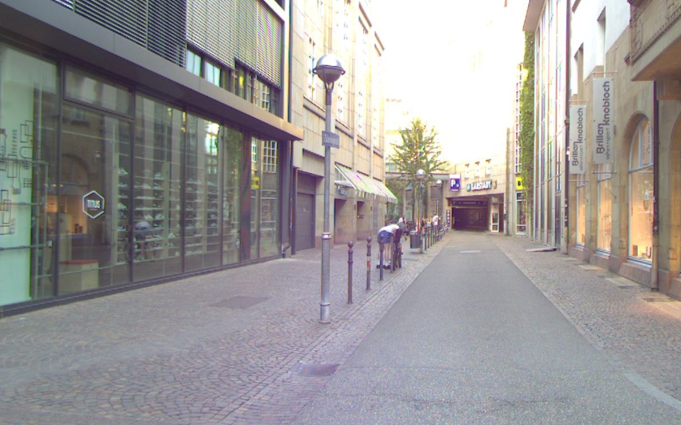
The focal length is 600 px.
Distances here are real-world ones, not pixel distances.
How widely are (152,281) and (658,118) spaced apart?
10.4m

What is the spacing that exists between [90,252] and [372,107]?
29.4 meters

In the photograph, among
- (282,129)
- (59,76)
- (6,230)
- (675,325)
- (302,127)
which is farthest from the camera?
(302,127)

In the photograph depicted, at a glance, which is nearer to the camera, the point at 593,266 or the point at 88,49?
the point at 88,49

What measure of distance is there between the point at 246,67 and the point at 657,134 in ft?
35.6

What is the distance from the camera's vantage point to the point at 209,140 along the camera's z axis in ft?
55.7

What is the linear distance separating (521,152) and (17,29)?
1257 inches

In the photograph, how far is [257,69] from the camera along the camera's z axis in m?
17.6

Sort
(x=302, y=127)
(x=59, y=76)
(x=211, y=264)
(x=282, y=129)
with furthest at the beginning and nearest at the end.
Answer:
1. (x=302, y=127)
2. (x=282, y=129)
3. (x=211, y=264)
4. (x=59, y=76)

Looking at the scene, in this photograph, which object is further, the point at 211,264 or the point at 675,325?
the point at 211,264

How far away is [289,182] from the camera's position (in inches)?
875

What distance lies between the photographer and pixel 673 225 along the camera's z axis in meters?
10.9

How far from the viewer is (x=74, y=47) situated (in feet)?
31.4

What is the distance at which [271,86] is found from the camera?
64.0 feet

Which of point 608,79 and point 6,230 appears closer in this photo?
point 6,230

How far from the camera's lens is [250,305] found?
31.2ft

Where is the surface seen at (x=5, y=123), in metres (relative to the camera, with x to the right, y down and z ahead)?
(-4.90, -1.26, 9.04)

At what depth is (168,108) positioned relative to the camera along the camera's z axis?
13.6 metres

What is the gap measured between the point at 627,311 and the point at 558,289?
254cm

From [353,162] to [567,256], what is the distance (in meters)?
15.8

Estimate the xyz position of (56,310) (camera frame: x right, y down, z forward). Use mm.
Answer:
(-3992, 1336, 8701)

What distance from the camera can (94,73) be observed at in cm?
1122

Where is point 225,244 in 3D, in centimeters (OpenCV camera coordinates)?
(-310, 83, 1653)
